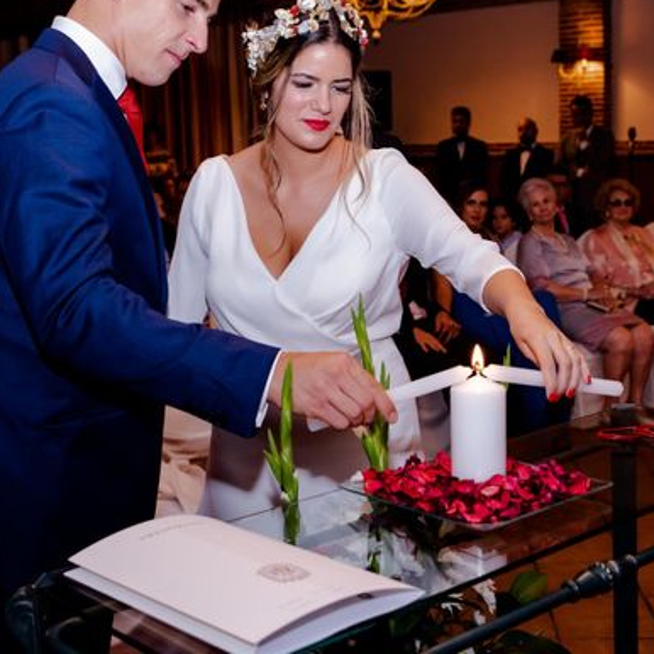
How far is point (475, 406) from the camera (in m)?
1.438
